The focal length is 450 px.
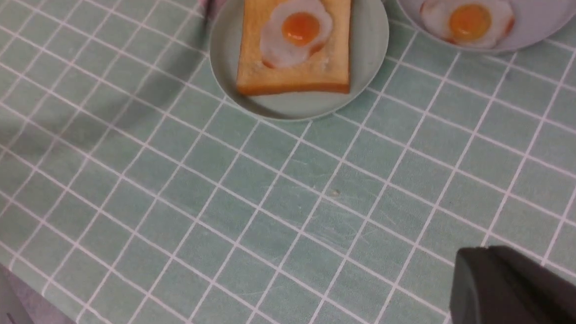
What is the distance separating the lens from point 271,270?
1.351 ft

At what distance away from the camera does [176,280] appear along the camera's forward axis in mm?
428

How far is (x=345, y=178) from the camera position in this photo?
0.429 meters

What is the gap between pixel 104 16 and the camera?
56.8 cm

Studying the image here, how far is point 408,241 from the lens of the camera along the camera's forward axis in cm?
39.5

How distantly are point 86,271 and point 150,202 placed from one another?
89 mm

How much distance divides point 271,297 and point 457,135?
22.9cm

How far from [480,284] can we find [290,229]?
336 millimetres

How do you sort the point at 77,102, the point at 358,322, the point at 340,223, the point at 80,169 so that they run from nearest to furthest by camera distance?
the point at 358,322 → the point at 340,223 → the point at 80,169 → the point at 77,102

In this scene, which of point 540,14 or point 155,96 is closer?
point 540,14

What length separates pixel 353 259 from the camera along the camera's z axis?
40.0 centimetres

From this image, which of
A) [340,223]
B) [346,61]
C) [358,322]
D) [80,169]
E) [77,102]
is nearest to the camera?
[358,322]

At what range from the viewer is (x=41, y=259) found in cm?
46.5

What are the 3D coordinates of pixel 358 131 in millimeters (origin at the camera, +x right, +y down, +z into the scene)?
(70, -30, 443)

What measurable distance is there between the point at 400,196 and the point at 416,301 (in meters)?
0.093

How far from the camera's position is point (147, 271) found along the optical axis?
0.437 metres

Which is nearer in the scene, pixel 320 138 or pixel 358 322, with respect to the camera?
pixel 358 322

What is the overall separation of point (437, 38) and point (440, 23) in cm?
3.0

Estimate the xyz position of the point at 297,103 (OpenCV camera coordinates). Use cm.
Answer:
(1.0, -6.0, 46.5)

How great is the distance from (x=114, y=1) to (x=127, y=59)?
0.296 feet

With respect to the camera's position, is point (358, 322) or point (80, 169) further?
point (80, 169)

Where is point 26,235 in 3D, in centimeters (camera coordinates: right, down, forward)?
(-27.1, 7.7, 47.9)

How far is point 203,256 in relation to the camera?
0.430m
